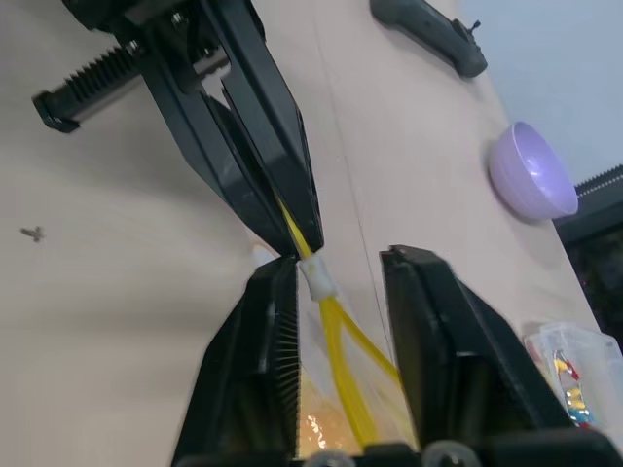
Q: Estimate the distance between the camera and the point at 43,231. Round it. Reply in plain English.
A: The depth of the point at 43,231 is 0.17 metres.
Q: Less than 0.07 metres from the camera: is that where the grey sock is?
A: This photo doesn't show any grey sock.
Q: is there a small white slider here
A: Yes
